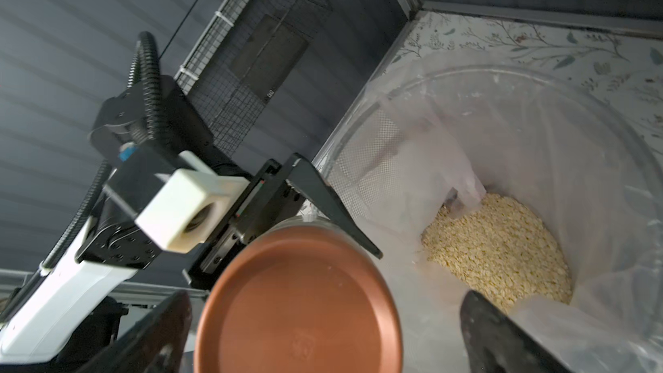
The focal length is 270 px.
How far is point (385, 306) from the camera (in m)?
0.098
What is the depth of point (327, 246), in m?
0.101
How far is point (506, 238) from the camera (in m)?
0.392
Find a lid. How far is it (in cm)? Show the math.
Pixel: (298, 328)
Edges: (203, 311), (395, 311)
Span in the image = 395 − 203 = 192 px
Real span ≈ 6.9 cm
Depth = focal length × real span ÷ span in the image = 270 × 6.9 ÷ 192 = 9.7 cm
